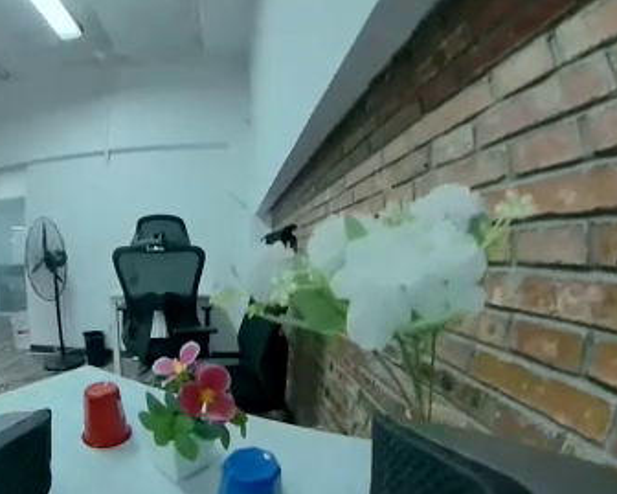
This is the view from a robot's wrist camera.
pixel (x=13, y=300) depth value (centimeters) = 190
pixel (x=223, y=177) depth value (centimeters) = 253
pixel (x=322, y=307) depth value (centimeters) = 16
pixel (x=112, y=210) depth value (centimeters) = 222
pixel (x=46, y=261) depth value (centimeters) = 171
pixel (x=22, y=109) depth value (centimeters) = 195
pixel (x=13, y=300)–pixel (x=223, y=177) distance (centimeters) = 279
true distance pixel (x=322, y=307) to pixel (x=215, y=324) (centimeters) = 249
